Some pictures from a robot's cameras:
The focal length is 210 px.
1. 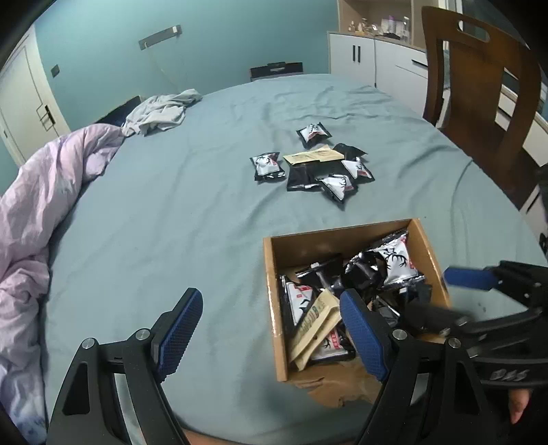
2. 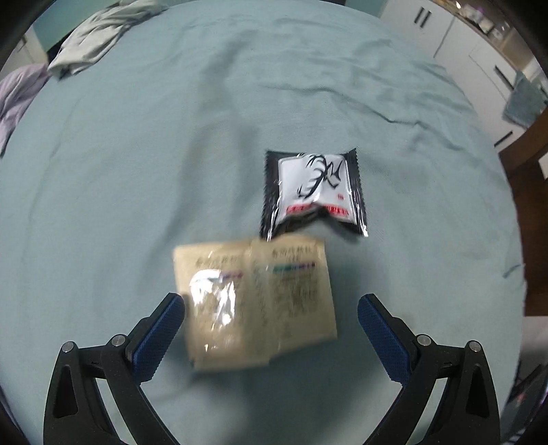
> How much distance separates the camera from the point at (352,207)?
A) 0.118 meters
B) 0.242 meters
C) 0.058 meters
A)
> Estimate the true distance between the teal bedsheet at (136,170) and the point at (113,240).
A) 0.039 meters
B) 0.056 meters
B)
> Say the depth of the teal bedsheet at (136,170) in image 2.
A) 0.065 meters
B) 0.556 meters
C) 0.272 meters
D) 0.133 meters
D)
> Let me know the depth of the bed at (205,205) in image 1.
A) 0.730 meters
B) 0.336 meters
B)
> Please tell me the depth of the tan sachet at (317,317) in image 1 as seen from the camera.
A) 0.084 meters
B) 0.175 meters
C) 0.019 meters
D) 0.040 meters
B)
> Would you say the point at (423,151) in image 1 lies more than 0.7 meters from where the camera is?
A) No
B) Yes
A)
